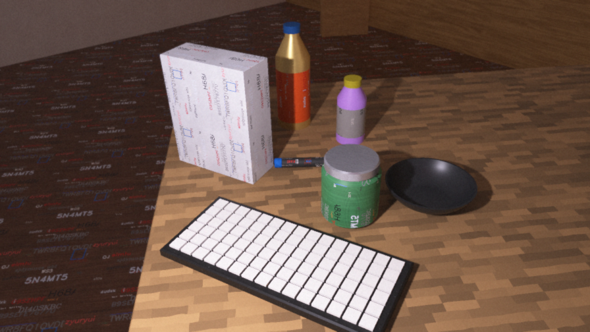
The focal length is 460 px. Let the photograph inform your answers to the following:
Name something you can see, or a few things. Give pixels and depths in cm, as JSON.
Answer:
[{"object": "marker", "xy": [299, 162], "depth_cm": 77.0}, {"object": "keyboard", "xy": [293, 266], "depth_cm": 56.7}, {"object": "bowl", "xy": [430, 185], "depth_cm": 72.2}, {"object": "jar", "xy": [350, 186], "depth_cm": 60.2}]

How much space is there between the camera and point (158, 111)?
2.737 metres

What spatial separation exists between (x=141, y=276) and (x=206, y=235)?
0.315 ft

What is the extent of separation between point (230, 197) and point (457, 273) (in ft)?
1.130

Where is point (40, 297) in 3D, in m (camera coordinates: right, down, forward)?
(-0.870, 0.449, 1.575)

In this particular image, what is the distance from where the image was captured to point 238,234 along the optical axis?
618 mm

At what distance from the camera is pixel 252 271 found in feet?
1.842

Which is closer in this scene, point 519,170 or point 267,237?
point 267,237

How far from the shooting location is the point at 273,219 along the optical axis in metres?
0.642

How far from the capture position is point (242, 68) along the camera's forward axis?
64.5 cm

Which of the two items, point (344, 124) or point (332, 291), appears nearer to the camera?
point (332, 291)

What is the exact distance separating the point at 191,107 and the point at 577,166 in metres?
0.640

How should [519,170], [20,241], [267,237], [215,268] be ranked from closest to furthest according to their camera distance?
[215,268], [267,237], [519,170], [20,241]

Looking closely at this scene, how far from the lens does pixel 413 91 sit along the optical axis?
40.20 inches

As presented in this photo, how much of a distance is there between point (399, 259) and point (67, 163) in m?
2.120

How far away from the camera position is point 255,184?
74.2 centimetres

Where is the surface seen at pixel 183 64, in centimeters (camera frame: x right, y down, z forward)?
(-16.6, -15.1, 68.7)

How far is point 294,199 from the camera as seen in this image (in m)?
0.706
